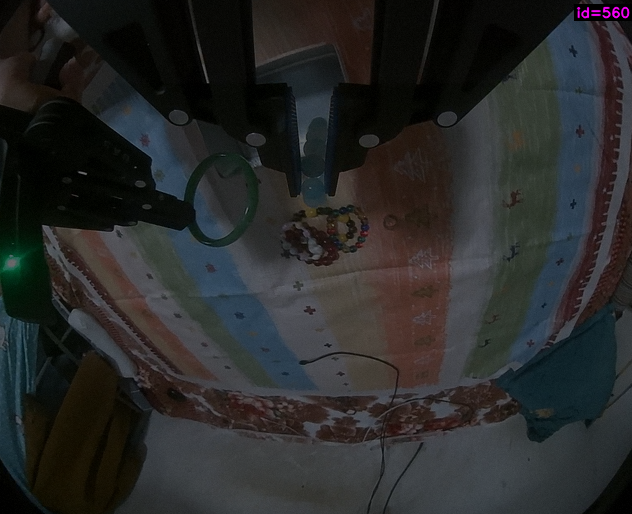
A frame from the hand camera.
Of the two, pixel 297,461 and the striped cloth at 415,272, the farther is pixel 297,461.
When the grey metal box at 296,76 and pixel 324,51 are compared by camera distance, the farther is the grey metal box at 296,76.
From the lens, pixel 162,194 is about 15 cm away.
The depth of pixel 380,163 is 25 cm.
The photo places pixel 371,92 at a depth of 6 cm.
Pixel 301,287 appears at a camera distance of 39 cm.
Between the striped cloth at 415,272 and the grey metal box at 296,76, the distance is 29 cm.
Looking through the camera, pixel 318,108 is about 23 cm away.
